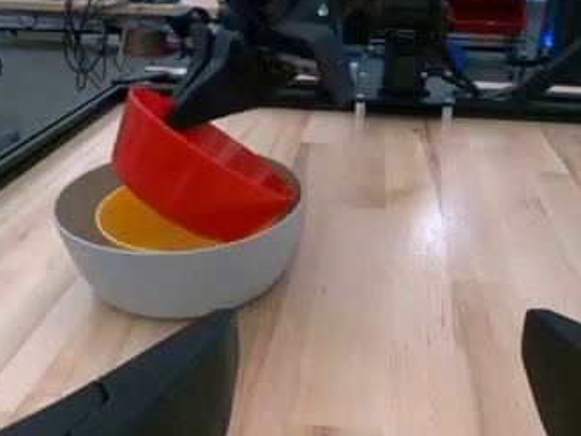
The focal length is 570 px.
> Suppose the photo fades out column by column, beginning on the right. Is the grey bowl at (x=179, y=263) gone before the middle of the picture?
no
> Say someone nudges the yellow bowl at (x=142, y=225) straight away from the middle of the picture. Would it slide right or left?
left
